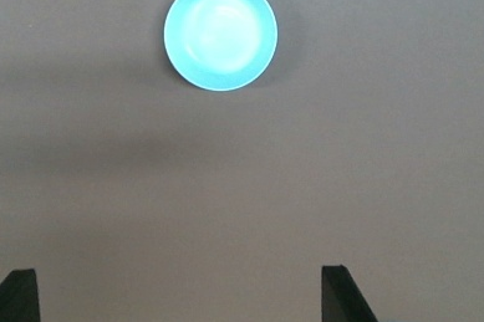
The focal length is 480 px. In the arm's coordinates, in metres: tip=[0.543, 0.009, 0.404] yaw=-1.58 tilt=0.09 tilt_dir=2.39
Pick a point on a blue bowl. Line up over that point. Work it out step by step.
Blue bowl: pixel (222, 30)
Going straight down, the gripper lands at: (220, 87)
Offset right in the image ≈ 0.001 m
Offset up in the image ≈ 0.066 m
Image right, in the arm's axes = (cos(yaw), sin(yaw)) = (cos(-1.58), sin(-1.58)) = (-0.009, -1.000)
Image up, in the arm's axes = (-sin(yaw), cos(yaw)) = (1.000, -0.009)
Move = offset right × image right + offset up × image up = 0.001 × (-0.009, -1.000) + 0.066 × (1.000, -0.009) = (0.066, -0.002) m
Target = tip + move = (0.543, 0.009) + (0.066, -0.002) = (0.609, 0.007) m
Distance to move = √(0.066² + (-0.002)²) = 0.066 m
Lined up already (within 0.02 m)? 0.066 ≥ 0.02, so no
